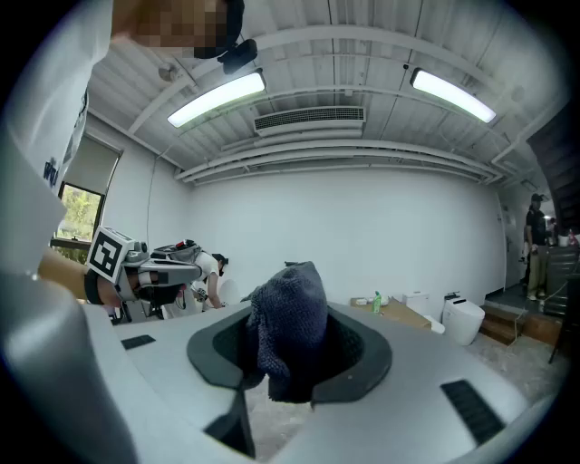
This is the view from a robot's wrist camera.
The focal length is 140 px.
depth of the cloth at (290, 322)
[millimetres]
Roughly 72 millimetres.

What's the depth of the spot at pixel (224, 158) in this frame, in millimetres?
Roughly 1764 millimetres.

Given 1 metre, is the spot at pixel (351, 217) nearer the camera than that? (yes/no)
No.

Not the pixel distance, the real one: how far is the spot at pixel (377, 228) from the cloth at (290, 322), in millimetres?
Roughly 1965 millimetres.

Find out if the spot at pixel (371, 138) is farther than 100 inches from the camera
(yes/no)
No.

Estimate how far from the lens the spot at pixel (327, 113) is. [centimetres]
Roughly 118.7 centimetres.

